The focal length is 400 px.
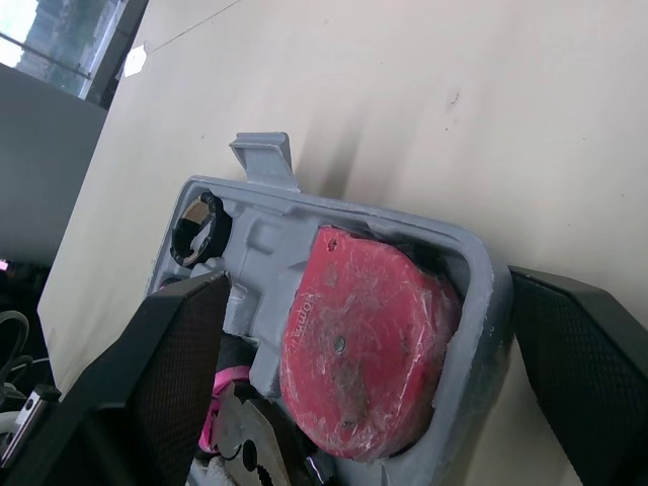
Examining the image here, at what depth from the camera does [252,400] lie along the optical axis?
0.14 meters

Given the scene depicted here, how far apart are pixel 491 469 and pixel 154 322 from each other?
0.09 m

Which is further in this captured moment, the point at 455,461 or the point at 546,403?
the point at 455,461

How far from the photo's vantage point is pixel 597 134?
0.322ft

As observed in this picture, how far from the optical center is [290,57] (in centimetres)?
22.3

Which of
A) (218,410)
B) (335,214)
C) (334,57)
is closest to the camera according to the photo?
(335,214)

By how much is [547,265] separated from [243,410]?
110 mm

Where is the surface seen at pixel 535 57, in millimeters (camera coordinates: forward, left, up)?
(116, -60, 55)

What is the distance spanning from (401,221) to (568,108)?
2.07 inches

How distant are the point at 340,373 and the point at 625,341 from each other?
0.07 m

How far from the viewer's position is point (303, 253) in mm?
147

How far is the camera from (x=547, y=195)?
103 millimetres

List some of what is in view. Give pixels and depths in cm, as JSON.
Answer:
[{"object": "red tape measure", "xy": [363, 353], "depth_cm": 10.4}]

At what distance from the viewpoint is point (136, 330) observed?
0.218 feet

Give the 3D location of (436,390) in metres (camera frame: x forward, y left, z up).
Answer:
(0.092, -0.025, -0.033)

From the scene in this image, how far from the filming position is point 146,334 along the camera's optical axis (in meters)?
0.07

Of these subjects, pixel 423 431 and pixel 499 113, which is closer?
pixel 423 431

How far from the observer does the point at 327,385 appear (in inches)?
4.41
